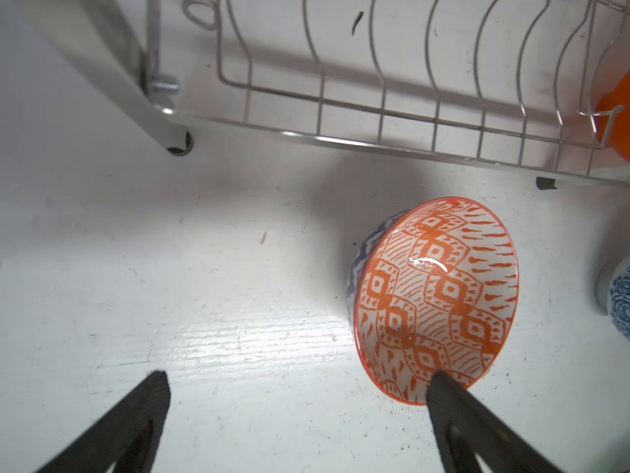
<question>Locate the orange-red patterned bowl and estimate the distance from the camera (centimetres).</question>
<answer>435,298, 20.7 cm</answer>
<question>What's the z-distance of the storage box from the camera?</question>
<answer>not in this picture</answer>
